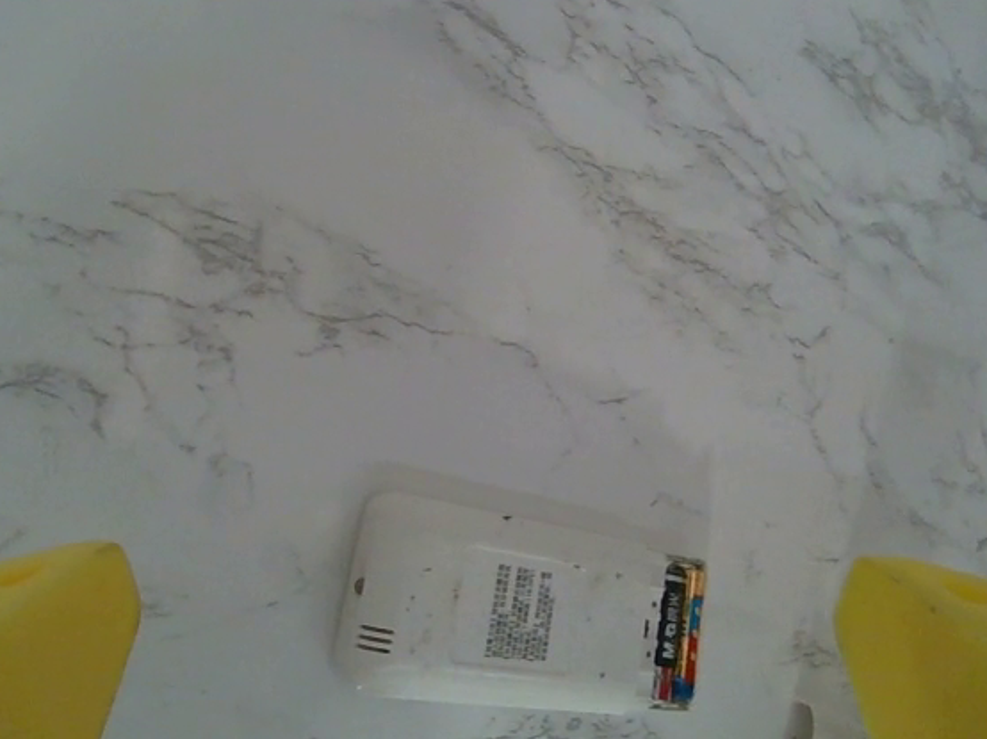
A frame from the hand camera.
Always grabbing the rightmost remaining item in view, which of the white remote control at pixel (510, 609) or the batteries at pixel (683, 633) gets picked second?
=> The white remote control.
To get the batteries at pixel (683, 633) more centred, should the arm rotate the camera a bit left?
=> No.
